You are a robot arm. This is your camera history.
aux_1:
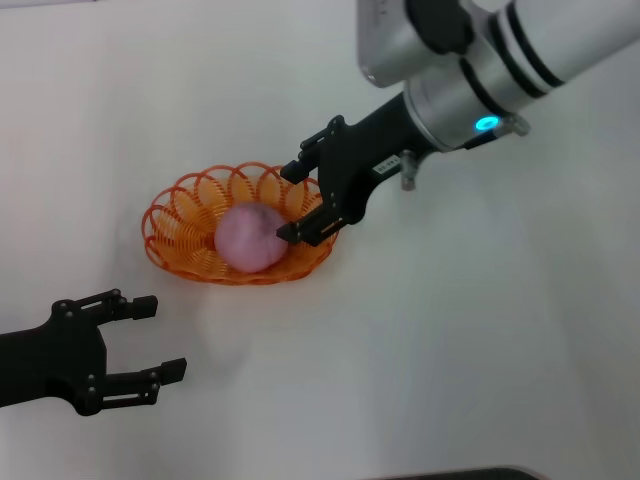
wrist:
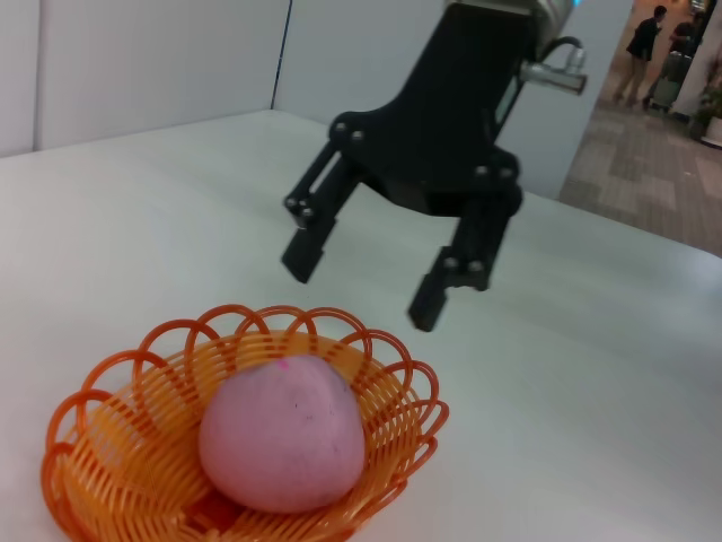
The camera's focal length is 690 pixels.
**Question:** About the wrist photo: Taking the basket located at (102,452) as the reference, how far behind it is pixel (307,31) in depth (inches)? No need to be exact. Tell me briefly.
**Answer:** Close to 23 inches.

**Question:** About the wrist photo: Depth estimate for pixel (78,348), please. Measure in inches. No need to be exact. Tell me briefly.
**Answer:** 13 inches, roughly.

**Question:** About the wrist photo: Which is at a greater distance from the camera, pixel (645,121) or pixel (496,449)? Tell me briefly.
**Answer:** Pixel (645,121) is more distant.

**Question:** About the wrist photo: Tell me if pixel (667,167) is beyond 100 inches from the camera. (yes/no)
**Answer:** Yes

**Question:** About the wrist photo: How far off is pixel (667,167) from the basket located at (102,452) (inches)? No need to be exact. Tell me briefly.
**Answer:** Looks like 165 inches.

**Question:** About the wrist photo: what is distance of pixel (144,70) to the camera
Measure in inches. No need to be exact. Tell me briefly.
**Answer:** 25 inches.

